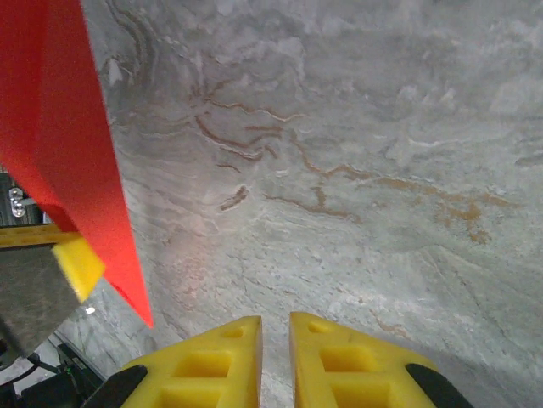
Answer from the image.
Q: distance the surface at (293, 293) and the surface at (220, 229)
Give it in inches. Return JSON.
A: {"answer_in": 2.2}
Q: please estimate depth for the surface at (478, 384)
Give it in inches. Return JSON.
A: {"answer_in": 3.9}
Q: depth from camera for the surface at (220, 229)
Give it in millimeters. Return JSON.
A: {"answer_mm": 178}
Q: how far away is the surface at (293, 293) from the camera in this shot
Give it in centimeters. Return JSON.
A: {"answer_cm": 14.7}
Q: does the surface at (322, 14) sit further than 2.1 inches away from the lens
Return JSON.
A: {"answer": true}
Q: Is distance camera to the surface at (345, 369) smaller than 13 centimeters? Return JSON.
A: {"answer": true}
